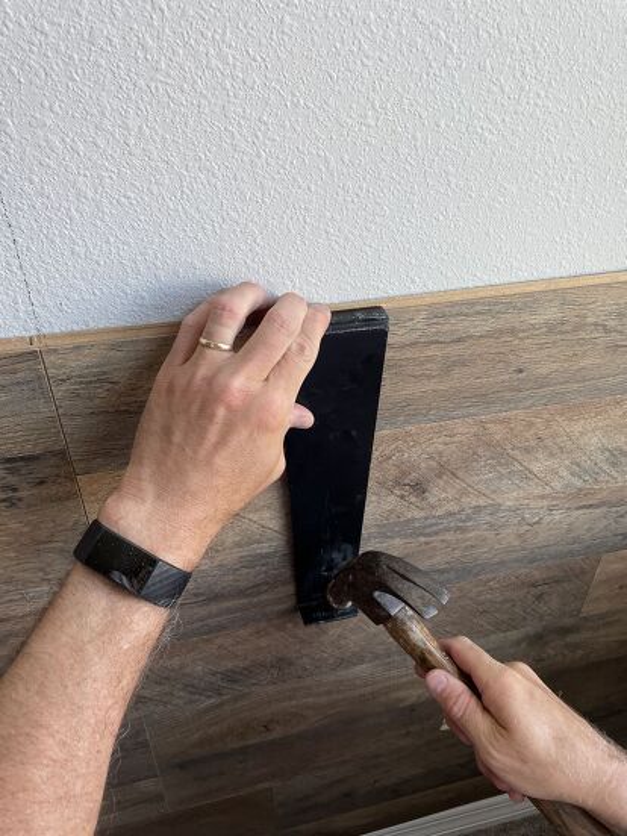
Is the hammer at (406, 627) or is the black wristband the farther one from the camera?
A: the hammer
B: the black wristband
A: the hammer
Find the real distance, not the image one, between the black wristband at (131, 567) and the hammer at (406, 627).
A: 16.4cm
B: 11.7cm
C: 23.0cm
C: 23.0cm
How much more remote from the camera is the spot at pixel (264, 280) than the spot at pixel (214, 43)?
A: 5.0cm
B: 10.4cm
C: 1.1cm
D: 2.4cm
B: 10.4cm
